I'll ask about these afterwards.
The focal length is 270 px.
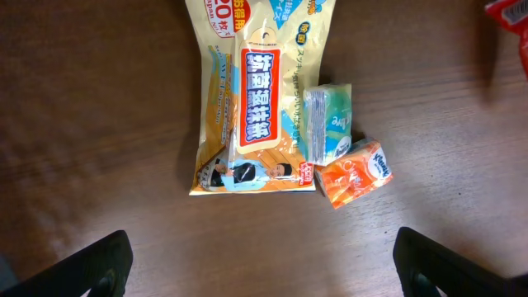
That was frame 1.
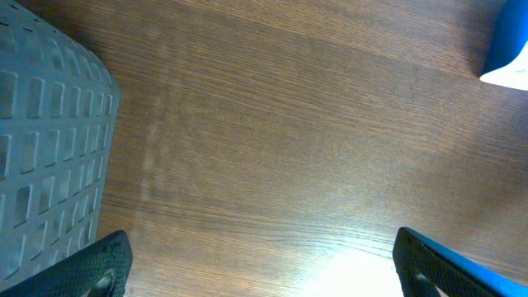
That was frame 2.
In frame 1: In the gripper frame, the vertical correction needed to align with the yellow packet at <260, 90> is 0.5 in up.
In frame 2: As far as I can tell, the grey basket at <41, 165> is 7.7 in from the camera.
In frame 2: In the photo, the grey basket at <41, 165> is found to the left of the gripper.
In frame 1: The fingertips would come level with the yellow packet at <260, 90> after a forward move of 6.5 in.
